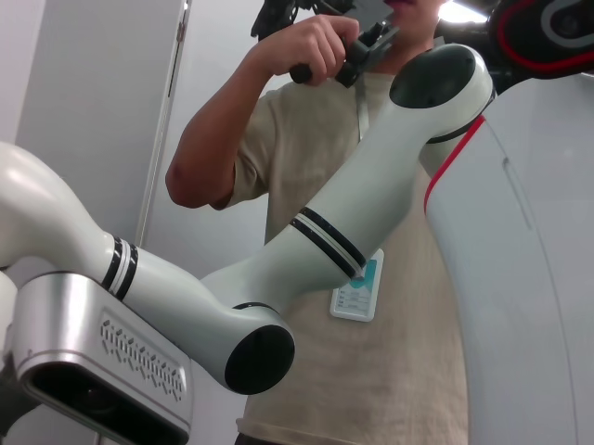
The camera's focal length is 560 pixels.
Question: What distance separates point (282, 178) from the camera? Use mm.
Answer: 839 millimeters

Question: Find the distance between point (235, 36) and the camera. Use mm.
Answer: 1304 millimeters

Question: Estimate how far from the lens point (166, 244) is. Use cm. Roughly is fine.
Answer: 121 centimeters

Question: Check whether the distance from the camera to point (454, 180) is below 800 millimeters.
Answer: Yes

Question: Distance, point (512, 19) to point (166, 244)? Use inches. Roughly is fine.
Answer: 40 inches

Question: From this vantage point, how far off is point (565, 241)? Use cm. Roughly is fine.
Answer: 29 centimeters

